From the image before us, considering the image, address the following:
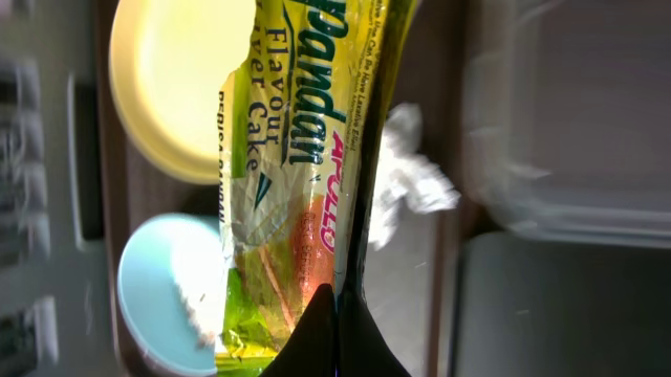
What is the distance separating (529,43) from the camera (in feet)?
0.651

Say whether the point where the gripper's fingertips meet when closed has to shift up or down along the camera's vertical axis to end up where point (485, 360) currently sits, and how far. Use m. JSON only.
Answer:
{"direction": "down", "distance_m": 0.081}

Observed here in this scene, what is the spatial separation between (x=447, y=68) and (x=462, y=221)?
0.319ft

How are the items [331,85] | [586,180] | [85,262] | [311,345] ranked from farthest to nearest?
[85,262]
[586,180]
[331,85]
[311,345]

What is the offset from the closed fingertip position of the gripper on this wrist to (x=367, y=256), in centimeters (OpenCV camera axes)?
(2.5, 1.4, 14.9)

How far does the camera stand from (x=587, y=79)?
19.2 centimetres

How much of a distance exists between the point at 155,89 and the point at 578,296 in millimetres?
341

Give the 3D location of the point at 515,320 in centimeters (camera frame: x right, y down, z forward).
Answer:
(11.7, 8.6, 21.6)

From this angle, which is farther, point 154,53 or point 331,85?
point 154,53

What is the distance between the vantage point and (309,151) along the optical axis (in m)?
0.094

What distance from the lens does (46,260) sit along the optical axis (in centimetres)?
27.2

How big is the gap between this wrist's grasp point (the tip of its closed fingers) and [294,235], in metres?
0.024

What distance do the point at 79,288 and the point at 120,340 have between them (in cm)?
6.6

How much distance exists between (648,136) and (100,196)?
40.6 cm

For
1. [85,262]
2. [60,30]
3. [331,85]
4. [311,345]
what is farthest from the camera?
[85,262]

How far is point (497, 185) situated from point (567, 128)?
51mm

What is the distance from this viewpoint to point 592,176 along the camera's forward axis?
0.639 ft

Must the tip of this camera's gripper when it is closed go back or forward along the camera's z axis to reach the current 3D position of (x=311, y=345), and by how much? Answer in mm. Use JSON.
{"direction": "back", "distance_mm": 33}

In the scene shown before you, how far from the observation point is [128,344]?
32.5 centimetres

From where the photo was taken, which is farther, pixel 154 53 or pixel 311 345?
pixel 154 53

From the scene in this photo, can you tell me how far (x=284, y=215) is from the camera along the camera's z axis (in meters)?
0.098

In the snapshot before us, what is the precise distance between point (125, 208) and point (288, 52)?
28.8cm

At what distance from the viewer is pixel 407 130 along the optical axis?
225mm

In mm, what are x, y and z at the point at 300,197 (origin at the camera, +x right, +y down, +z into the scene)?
(-9, 3, 96)

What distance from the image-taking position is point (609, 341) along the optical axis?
0.201m

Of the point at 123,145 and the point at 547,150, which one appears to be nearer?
the point at 547,150

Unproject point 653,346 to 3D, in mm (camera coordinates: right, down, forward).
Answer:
(184, 91, 194)
